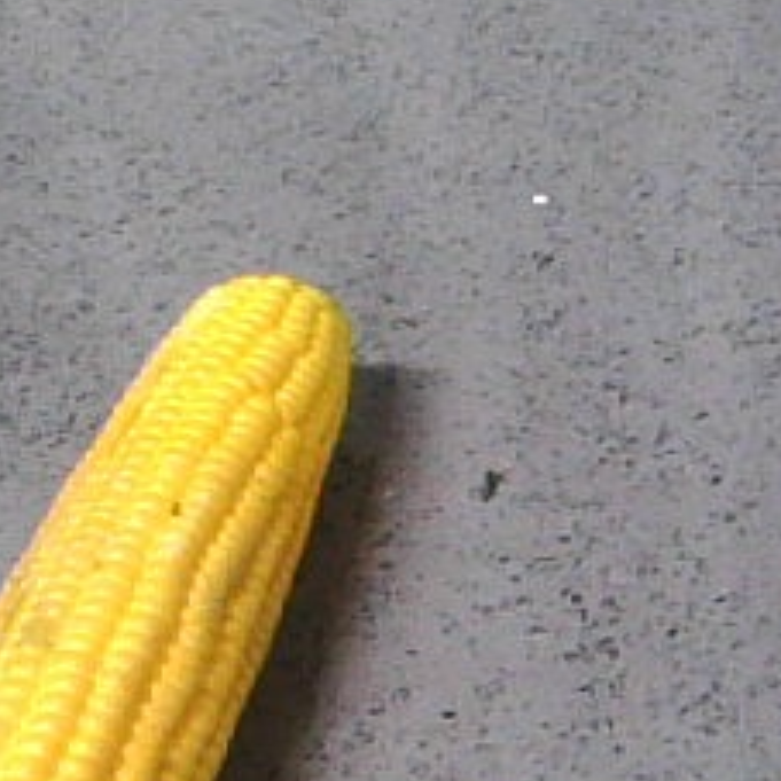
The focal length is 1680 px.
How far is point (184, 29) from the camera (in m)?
0.51
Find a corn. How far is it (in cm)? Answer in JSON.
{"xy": [91, 707], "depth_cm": 28.0}
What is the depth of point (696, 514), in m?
0.35
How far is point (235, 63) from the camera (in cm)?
49.5
